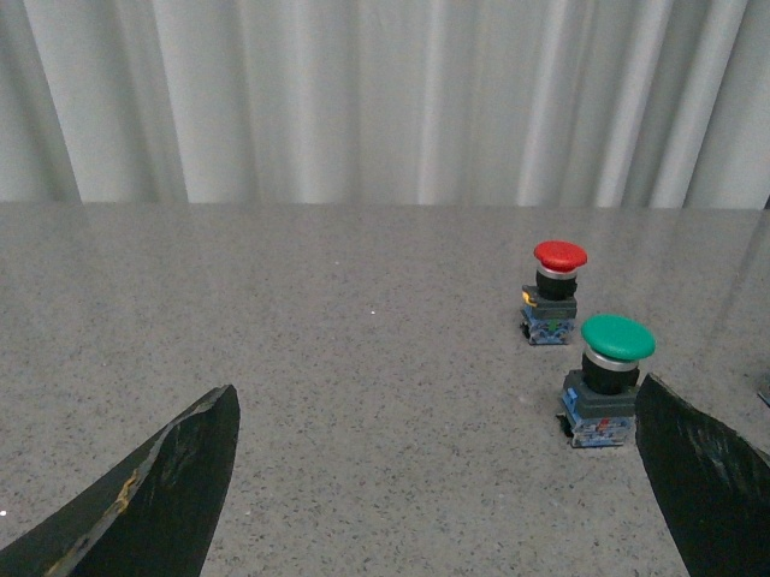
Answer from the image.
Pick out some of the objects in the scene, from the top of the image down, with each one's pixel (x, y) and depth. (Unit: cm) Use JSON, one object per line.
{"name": "white curtain", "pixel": [493, 102], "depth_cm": 61.5}
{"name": "red push button switch", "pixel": [563, 256], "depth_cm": 34.6}
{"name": "green push button switch", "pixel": [620, 338], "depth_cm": 25.9}

